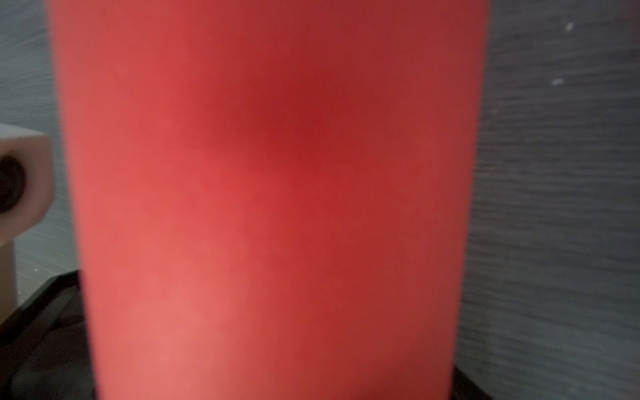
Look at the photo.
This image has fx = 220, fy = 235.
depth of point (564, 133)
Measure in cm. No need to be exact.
Close to 7 cm.

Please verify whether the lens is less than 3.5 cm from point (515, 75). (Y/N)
N

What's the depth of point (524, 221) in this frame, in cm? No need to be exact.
Approximately 7 cm.

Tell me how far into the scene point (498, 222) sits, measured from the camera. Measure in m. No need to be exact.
About 0.08 m.

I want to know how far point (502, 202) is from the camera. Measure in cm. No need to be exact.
The depth is 7 cm.

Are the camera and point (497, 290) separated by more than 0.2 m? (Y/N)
N

